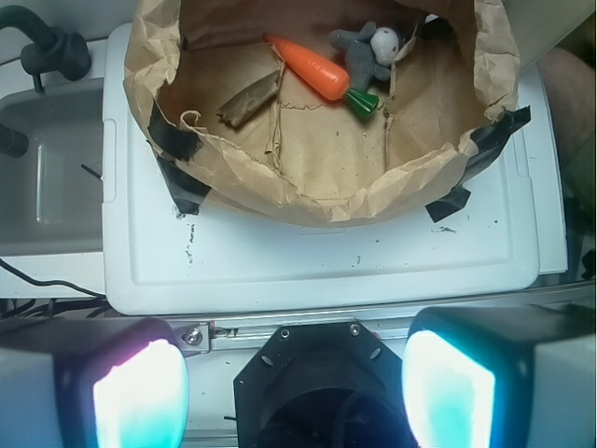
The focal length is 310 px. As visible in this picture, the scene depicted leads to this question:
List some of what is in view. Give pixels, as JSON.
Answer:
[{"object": "white plastic lid", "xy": [326, 262]}]

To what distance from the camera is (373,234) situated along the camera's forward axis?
310mm

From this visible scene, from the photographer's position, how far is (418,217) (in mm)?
311

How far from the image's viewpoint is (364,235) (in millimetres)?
310
